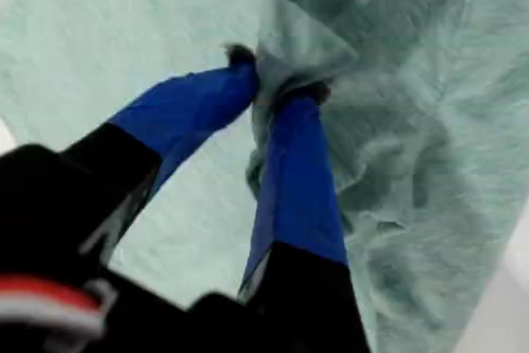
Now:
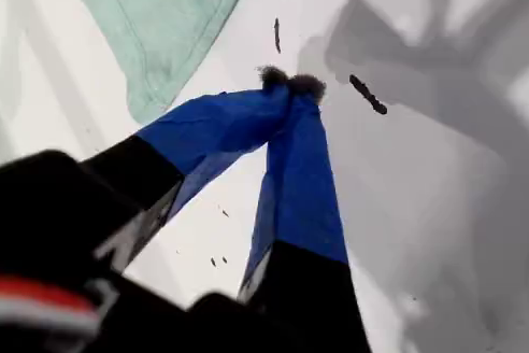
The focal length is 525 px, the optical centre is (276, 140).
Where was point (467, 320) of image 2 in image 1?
out of view
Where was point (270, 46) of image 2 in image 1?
out of view
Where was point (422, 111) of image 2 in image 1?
out of view
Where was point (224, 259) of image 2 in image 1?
out of view
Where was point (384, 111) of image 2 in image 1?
out of view
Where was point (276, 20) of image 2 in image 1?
out of view
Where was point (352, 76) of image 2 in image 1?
out of view
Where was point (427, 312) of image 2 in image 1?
out of view
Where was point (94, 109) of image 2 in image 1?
out of view
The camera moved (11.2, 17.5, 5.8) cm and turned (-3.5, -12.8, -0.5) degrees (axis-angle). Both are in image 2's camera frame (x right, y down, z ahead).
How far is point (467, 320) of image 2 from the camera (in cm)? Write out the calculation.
Same point in image 1: out of view, so can't triangulate
Depth by eye ≈ 16.6 cm
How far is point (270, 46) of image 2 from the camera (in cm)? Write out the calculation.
Same point in image 1: out of view, so can't triangulate
Depth by eye ≈ 19.7 cm
